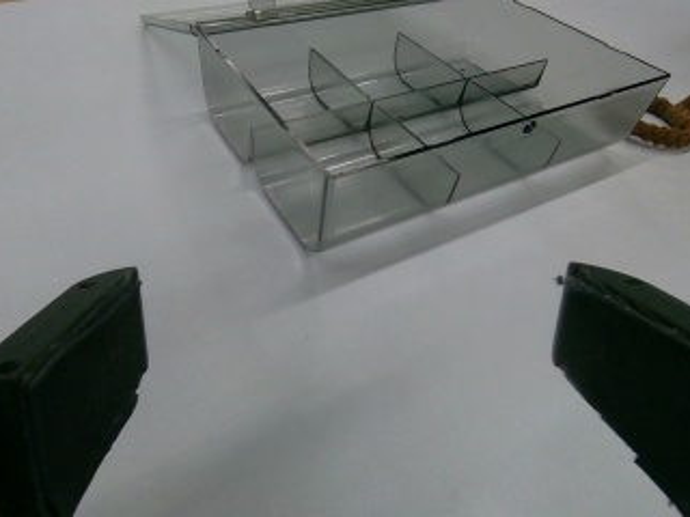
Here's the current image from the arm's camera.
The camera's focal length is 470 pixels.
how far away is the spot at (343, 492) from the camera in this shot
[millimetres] Close to 129 mm.
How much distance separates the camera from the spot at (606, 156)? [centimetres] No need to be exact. 26 cm or so.
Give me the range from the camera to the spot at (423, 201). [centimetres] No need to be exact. Around 19 cm.
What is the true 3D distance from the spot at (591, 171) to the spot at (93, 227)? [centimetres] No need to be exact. About 24 cm apart.
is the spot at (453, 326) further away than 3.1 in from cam Yes
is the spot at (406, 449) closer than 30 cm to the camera Yes
